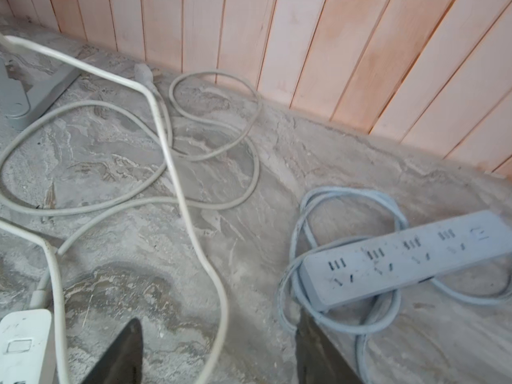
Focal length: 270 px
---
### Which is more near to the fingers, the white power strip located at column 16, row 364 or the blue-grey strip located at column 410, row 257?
white power strip

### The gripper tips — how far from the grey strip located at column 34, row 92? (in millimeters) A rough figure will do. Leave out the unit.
434

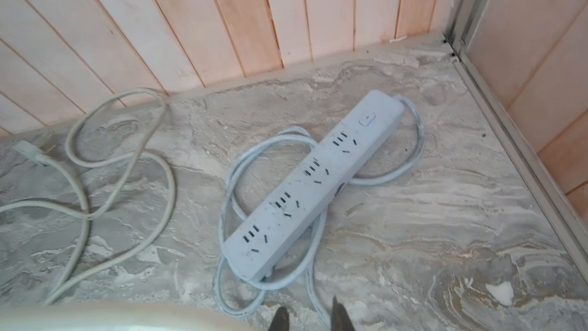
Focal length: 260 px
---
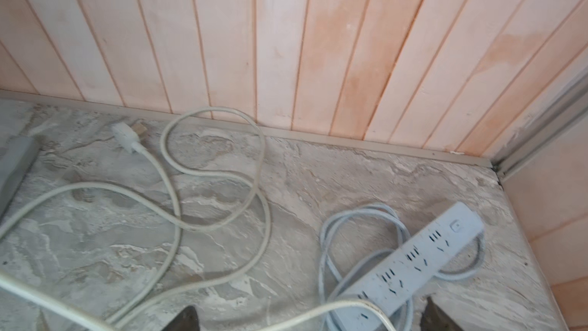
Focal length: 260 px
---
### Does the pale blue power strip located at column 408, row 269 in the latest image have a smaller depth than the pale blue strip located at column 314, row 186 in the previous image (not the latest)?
no

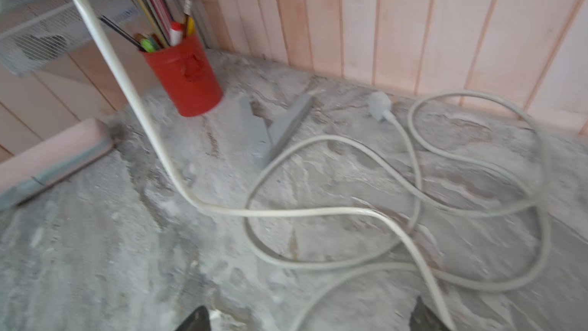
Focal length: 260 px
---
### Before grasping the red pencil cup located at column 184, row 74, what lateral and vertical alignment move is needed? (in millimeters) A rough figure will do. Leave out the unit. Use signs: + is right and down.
-212, -37

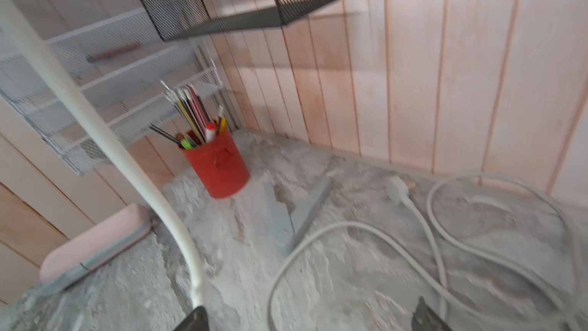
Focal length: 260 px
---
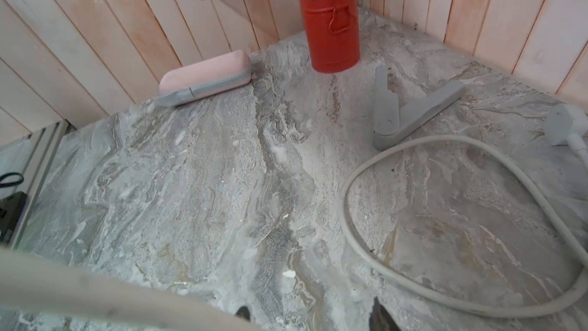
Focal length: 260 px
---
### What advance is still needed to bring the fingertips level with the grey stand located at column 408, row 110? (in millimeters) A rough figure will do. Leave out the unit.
261

